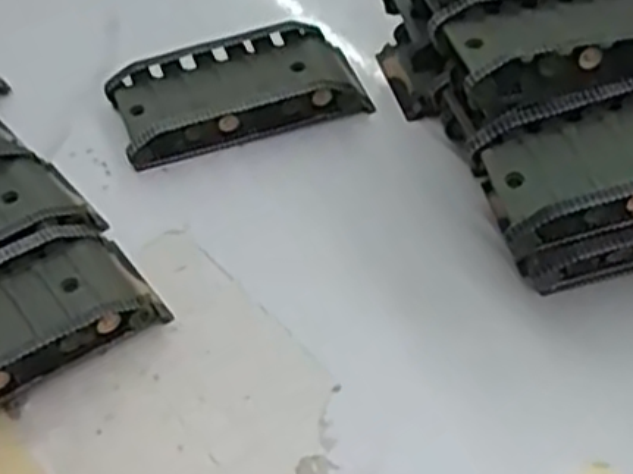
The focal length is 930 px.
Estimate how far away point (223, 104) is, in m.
0.360
